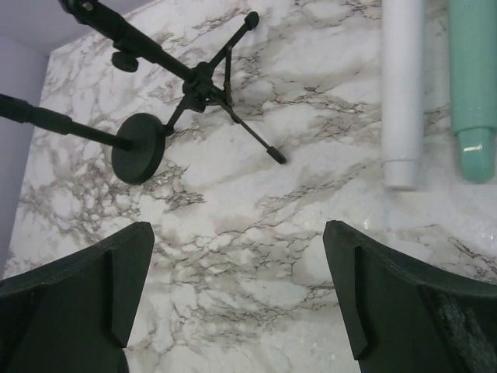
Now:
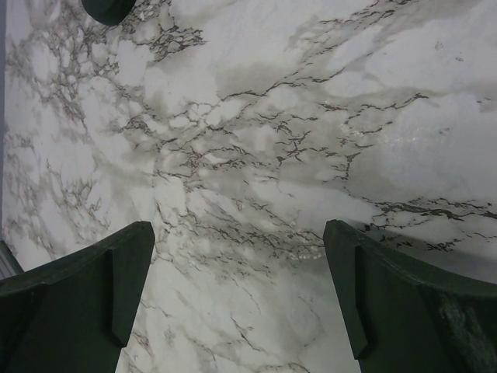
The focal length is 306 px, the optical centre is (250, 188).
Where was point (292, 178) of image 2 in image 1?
[264, 277]
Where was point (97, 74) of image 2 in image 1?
[120, 215]
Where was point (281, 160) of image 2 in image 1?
[256, 268]
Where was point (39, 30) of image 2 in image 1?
[64, 180]
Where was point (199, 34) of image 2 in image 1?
[201, 196]
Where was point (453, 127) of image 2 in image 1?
hidden
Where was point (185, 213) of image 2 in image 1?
[196, 307]
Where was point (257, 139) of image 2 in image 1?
[241, 256]
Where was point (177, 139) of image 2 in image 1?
[188, 258]
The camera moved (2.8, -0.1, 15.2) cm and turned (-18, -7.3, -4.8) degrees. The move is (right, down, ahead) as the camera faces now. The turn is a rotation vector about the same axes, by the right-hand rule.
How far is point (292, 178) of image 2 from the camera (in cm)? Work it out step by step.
In image 1: (264, 277)
Lens distortion: small
Corrected for the turn = (264, 277) rotated by (18, 7.3, 4.8) degrees = (299, 181)
Shift in x = 299 - 292 = 7 px, too small to triangulate
Estimated depth ~ 17.3 cm
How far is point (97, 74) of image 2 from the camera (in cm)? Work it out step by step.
In image 1: (120, 215)
Lens distortion: small
Corrected for the turn = (120, 215) rotated by (18, 7.3, 4.8) degrees = (164, 109)
Shift in x = 164 - 97 = 67 px
Pixels from centre = 164 - 250 = -86 px
Depth = (focal length * move right - pixels from centre * move ahead) / shift = (306 * 2.8 - (-86) * 15.2) / 67 = (856.8 - (-1307.2)) / 67 = 2164 / 67 = 32.3 cm
